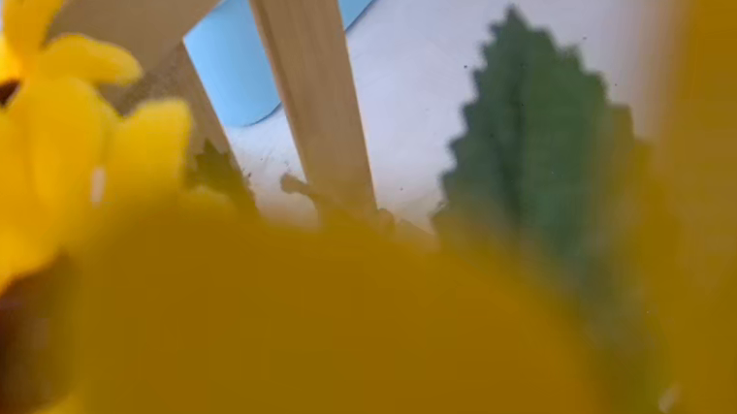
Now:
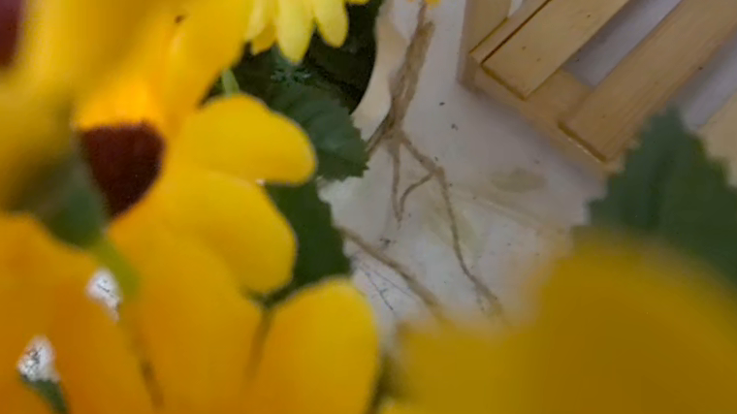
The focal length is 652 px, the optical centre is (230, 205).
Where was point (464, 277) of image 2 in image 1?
out of view
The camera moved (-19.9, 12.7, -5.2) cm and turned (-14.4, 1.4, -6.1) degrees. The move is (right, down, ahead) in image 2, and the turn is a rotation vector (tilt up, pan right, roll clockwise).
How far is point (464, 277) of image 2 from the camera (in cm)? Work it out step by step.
Match in image 1: out of view, so can't triangulate
Depth by eye: about 23.5 cm
